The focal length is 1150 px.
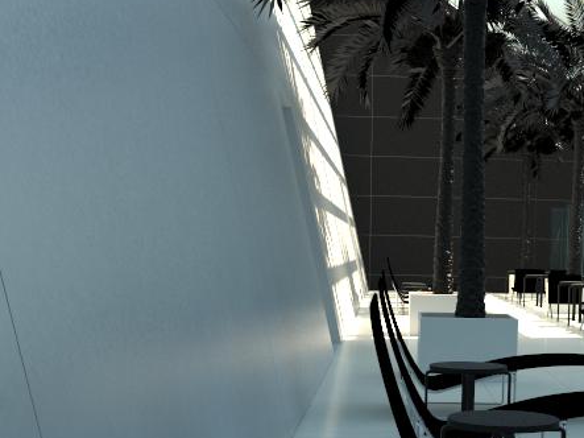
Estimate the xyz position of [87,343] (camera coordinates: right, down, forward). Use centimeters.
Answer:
(-60, 37, 350)

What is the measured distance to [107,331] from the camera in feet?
12.3

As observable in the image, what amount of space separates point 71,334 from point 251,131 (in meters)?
6.59

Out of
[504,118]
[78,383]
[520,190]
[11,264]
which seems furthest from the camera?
[520,190]

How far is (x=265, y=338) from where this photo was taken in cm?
774

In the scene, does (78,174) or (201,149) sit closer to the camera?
(78,174)

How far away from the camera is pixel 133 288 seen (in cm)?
427

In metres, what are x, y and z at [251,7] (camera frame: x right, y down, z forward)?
(-0.40, -2.21, 12.83)

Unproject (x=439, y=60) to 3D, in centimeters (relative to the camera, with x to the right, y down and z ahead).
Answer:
(227, -242, 1799)

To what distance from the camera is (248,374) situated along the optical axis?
260 inches

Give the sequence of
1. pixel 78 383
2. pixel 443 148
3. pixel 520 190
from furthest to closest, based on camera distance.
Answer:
pixel 520 190 > pixel 443 148 > pixel 78 383

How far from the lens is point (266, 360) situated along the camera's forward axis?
7.55 m

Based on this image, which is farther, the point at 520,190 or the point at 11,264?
the point at 520,190

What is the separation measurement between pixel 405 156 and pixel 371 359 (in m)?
23.5

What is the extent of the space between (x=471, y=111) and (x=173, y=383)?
8.14 meters

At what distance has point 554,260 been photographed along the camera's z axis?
33.8m

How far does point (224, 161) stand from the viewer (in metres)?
7.69

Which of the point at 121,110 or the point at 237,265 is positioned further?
the point at 237,265

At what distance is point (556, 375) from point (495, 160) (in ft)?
81.6

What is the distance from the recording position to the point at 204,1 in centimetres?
860

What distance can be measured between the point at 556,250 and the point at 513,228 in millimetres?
2805

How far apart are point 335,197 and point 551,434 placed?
56.4 feet

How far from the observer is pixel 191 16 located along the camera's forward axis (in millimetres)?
7679
